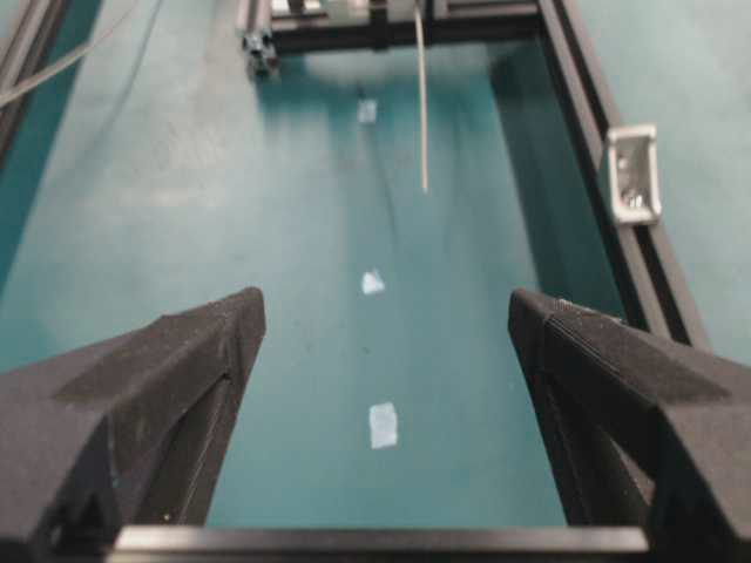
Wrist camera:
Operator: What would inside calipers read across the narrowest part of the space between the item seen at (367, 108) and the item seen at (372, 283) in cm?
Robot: around 10.6 centimetres
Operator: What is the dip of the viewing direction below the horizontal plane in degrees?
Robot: around 51 deg
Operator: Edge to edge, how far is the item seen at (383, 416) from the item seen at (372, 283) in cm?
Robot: around 5.6 centimetres
